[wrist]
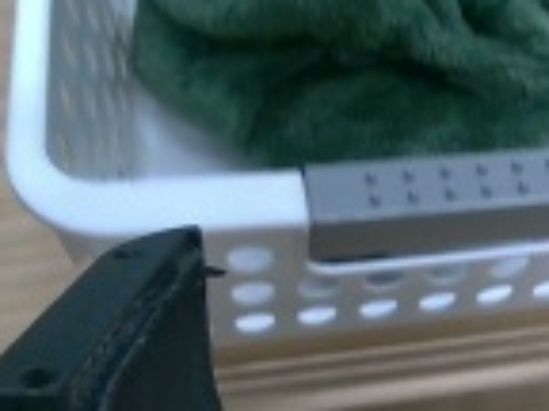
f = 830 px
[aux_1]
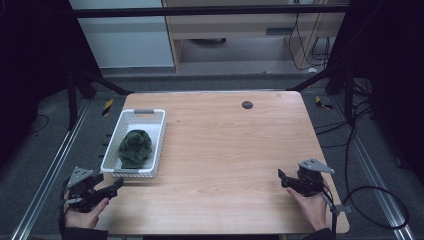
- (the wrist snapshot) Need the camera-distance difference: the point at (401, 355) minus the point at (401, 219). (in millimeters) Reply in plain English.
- About 67 mm further away.
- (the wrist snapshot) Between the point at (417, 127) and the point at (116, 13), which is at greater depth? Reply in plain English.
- The point at (116, 13), I'd say.
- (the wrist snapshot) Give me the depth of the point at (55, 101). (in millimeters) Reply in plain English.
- That's 157 mm.
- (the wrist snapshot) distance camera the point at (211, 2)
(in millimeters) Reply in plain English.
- Its depth is about 195 mm.
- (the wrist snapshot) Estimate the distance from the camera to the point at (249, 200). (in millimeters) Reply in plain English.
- 136 mm from the camera.
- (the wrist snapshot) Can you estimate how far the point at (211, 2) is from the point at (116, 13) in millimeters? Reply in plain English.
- Straight line: 54 mm.
